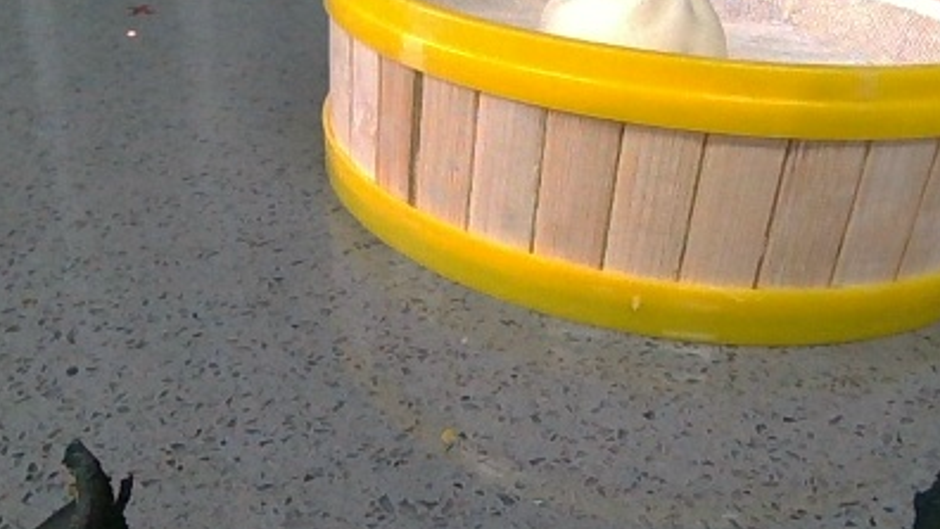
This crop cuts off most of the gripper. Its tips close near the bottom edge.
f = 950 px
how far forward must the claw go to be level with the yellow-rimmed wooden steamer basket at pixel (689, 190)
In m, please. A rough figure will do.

0.12 metres

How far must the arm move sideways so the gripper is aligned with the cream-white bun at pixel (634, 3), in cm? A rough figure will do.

5 centimetres to the right

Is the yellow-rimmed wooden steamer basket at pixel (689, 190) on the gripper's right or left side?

Right

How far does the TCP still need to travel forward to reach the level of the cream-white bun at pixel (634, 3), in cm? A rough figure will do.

20 centimetres

